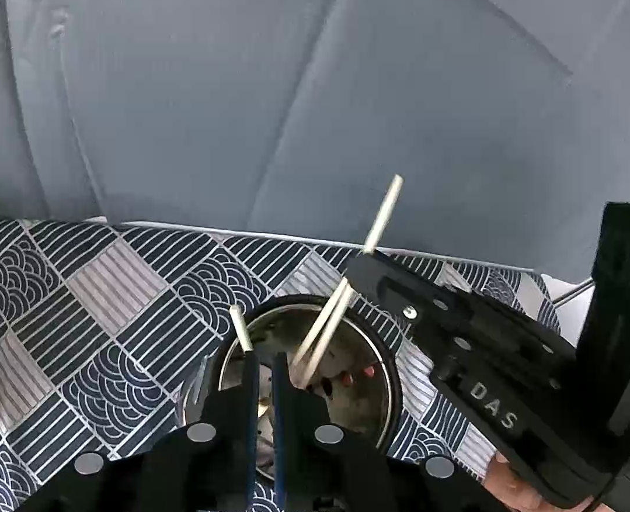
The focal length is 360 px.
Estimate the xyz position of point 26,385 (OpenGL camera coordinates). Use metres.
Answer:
(-0.247, -0.112, -0.223)

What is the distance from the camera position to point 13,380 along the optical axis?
218 mm

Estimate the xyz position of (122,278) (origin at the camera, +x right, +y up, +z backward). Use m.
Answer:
(-0.183, -0.020, -0.309)

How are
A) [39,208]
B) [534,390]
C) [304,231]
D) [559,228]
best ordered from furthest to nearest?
[559,228]
[304,231]
[39,208]
[534,390]

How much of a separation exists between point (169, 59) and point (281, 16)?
0.074 m

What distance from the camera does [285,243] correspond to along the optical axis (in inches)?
15.87

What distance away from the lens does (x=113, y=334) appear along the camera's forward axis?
0.924 ft

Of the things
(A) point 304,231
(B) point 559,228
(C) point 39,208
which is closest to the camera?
(C) point 39,208

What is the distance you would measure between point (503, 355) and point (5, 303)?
1.255ft

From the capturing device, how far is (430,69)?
0.217m

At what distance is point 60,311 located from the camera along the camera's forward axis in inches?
10.54

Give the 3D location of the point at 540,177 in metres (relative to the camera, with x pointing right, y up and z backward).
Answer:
(0.251, 0.087, -0.334)

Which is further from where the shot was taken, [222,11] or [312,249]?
[312,249]

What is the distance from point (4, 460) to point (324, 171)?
1.263ft

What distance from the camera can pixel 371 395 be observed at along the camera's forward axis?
0.200m

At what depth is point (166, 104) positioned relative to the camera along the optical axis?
0.217m

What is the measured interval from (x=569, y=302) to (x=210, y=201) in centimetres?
86.5

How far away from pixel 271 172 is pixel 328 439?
0.253 m

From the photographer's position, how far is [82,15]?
0.463 ft

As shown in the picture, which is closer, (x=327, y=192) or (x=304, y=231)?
(x=327, y=192)

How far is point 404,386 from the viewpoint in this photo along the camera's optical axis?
14.94 inches

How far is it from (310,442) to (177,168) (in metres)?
0.258

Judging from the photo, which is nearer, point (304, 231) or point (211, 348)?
point (211, 348)
